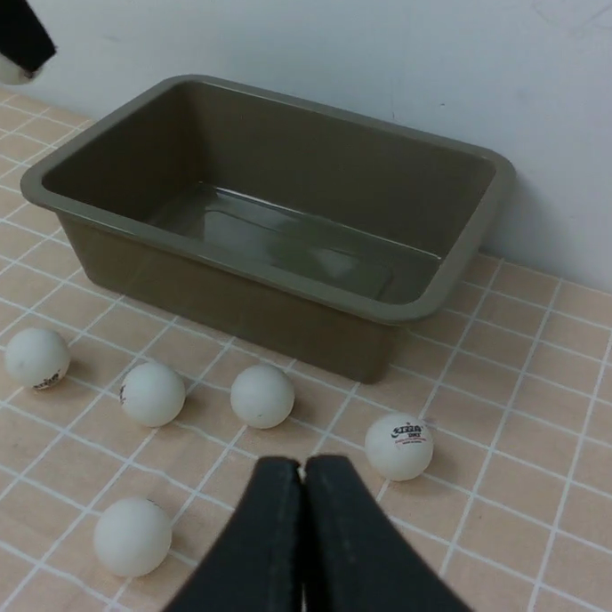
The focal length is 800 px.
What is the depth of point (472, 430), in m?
0.517
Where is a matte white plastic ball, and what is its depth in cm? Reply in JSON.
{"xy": [135, 526], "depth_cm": 41.1}
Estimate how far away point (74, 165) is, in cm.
59.3
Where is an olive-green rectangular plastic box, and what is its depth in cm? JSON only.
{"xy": [285, 217], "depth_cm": 69.5}
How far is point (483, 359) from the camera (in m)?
0.570
